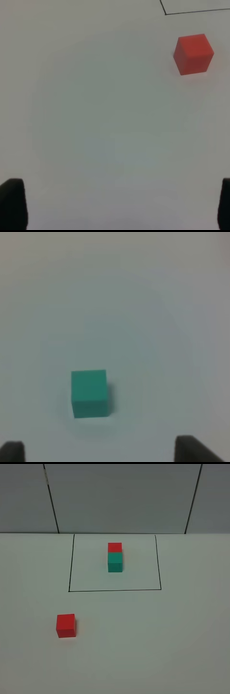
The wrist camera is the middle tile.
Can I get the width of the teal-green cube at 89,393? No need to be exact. 5 cm.
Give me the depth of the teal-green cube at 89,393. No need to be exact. 34 cm.
